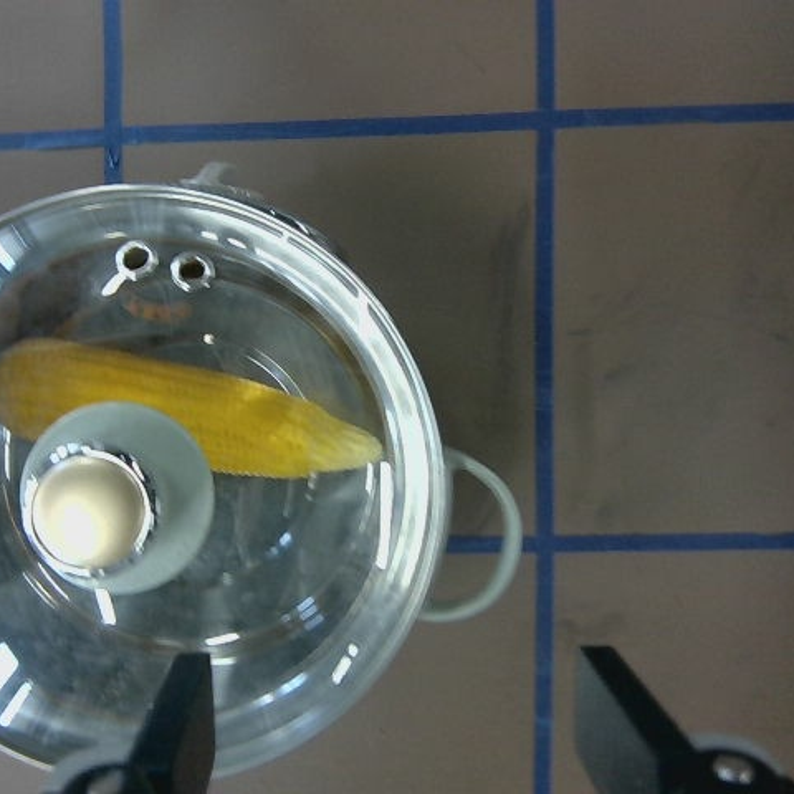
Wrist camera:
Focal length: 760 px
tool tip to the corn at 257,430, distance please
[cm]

19.1 centimetres

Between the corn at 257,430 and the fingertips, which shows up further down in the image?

the fingertips

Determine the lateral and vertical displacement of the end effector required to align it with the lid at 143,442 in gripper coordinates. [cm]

left by 7.5 centimetres; up by 3.5 centimetres

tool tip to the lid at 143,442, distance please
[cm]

12.9 centimetres

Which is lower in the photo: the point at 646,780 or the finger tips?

the point at 646,780

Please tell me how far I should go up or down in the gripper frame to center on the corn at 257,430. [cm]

up by 2.7 centimetres

